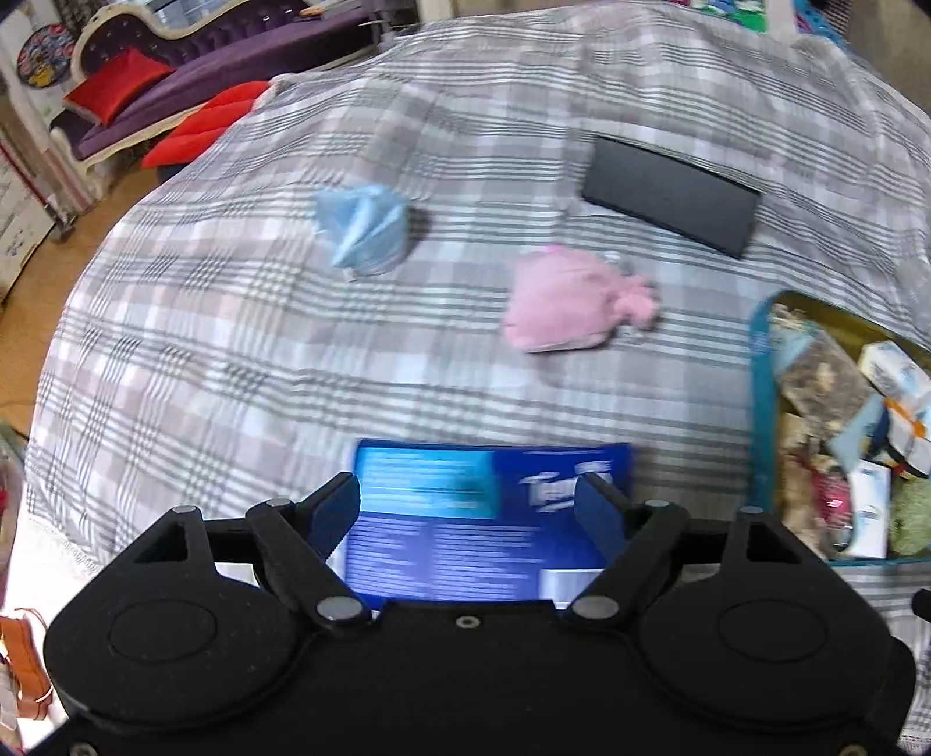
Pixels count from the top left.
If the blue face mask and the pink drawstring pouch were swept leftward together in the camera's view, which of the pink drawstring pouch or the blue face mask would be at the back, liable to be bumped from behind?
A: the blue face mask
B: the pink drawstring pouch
B: the pink drawstring pouch
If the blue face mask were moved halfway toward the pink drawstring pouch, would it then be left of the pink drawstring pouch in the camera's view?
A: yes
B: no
A: yes
